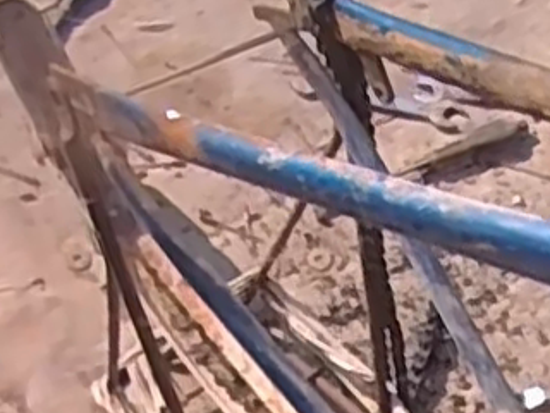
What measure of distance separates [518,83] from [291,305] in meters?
0.463

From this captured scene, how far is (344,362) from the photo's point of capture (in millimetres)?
820

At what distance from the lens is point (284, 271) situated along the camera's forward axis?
3.136ft

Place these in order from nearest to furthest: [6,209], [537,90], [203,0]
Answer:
[537,90] → [6,209] → [203,0]

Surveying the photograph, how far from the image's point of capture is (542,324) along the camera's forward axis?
0.911 metres

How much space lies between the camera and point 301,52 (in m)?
0.567

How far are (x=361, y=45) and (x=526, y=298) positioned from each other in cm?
48.4

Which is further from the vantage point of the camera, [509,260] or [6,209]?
[6,209]

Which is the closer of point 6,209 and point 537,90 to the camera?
point 537,90

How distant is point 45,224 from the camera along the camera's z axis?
3.221 feet

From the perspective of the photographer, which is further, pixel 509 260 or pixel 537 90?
pixel 537 90

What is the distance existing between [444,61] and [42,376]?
55.5cm

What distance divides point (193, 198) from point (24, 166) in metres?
0.161

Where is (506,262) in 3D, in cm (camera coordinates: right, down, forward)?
(7.4, 1.8, 32.6)

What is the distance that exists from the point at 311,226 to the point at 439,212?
2.043 feet

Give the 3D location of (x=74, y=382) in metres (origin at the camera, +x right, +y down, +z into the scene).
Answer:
(-0.161, 0.144, 0.881)

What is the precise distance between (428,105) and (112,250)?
554 mm

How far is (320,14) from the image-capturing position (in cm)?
52.7

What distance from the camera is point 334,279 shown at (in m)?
0.957

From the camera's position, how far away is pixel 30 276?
93.9cm

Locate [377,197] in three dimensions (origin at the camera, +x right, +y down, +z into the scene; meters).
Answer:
(0.036, -0.003, 0.363)

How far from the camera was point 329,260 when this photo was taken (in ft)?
3.143

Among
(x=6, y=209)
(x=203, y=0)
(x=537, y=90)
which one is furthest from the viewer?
(x=203, y=0)
